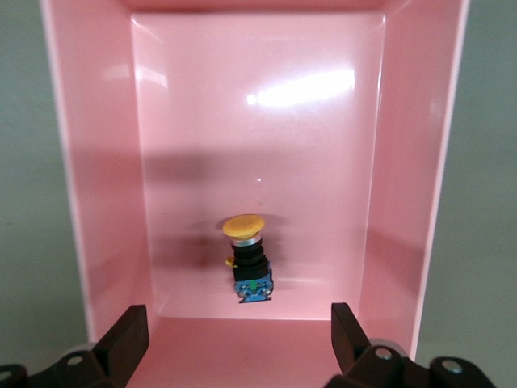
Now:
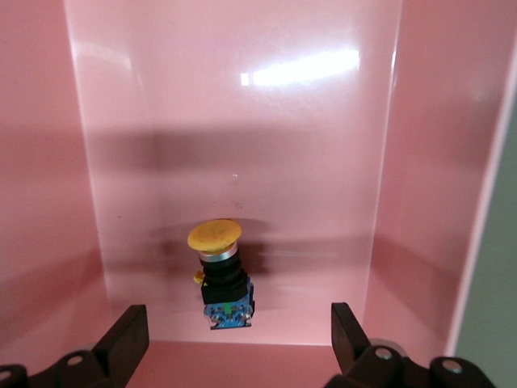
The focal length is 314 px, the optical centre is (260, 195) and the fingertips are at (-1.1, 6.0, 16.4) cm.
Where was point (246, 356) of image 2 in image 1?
[267, 327]
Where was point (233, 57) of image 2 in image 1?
[258, 90]
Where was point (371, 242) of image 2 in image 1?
[366, 232]
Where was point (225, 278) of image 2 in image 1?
[252, 259]
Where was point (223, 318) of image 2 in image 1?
[249, 293]
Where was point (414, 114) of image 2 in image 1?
[394, 131]
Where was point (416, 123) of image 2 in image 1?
[395, 138]
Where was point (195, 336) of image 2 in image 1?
[226, 310]
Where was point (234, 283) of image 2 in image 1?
[258, 264]
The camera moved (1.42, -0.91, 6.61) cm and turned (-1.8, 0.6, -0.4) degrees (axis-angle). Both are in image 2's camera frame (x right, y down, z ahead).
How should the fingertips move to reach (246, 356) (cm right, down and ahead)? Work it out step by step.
In image 1: (267, 327)
Lens distortion: small
Without the rotation = (267, 327) rotated by (1.8, -0.6, 0.4) degrees = (263, 316)
Parallax in y = 316 - 356 = -40 px
Pixels from centre = 316 - 195 = 121 px
Depth = (focal length * move down - pixels from centre * move ahead) / parallax = (314 * (-0.91) - 121 * 6.61) / (-40) = (-285.74 - 799.81) / (-40) = -1085.55 / (-40) = 27.1 cm
Right of the camera ~ -1.2 cm
Down from the camera ~ 14.0 cm
From the fingertips = (right, down, depth) - fingertips = (-1.2, 14.0, 27.1) - (-1.1, 6.0, 16.4) = (-0.1, 8.0, 10.7) cm
Between the fingers? no
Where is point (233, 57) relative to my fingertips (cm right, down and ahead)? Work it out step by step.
In image 1: (258, 90)
Lens distortion: small
Without the rotation = (258, 90) rotated by (1.8, -0.6, 0.4) degrees = (255, 79)
Parallax in x = 255 - 233 = 22 px
Pixels from centre = 255 - 260 = -5 px
Depth = (focal length * move right - pixels from centre * move ahead) / parallax = (314 * 1.42 - (-5) * 6.61) / 22 = (445.88 - (-33.05)) / 22 = 478.93 / 22 = 21.8 cm
Right of the camera = (x - centre x) * depth / focal length = (233 - 260) * 21.8 / 314 = -1.9 cm
Down from the camera = (y - centre y) * depth / focal length = (57 - 195) * 21.8 / 314 = -9.6 cm
From the fingertips = (right, down, depth) - fingertips = (-1.9, -9.6, 21.8) - (-1.1, 6.0, 16.4) = (-0.8, -15.6, 5.4) cm
Between the fingers? no
